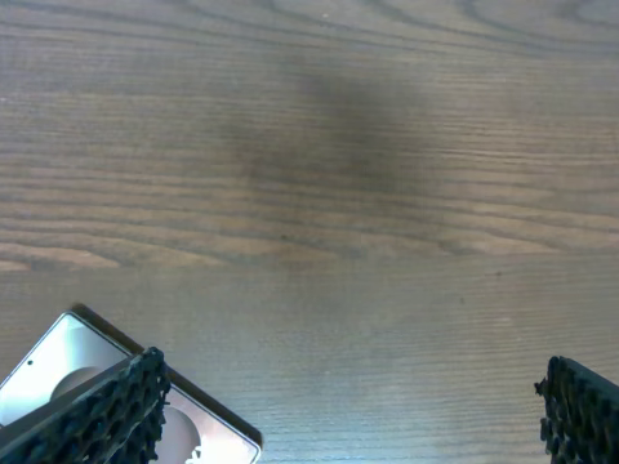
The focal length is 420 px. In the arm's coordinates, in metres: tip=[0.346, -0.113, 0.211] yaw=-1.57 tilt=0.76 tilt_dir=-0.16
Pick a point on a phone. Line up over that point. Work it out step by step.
Phone: pixel (81, 347)
Spot straight below the gripper: (318, 365)
Offset right in the image ≈ -0.157 m
Offset up in the image ≈ 0.010 m
Image right, in the arm's axes = (cos(yaw), sin(yaw)) = (cos(-1.57), sin(-1.57)) = (0.001, -1.000)
Image up, in the arm's axes = (-sin(yaw), cos(yaw)) = (1.000, 0.001)
Move = offset right · image right + offset up · image up = -0.157 · (0.001, -1.000) + 0.010 · (1.000, 0.001) = (0.010, 0.157) m
Goal = tip + move = (0.346, -0.113) + (0.010, 0.157) = (0.356, 0.044) m
Length of the move = √(0.010² + 0.157²) = 0.157 m
Already lined up (within 0.02 m)? 0.157 ≥ 0.02, so no
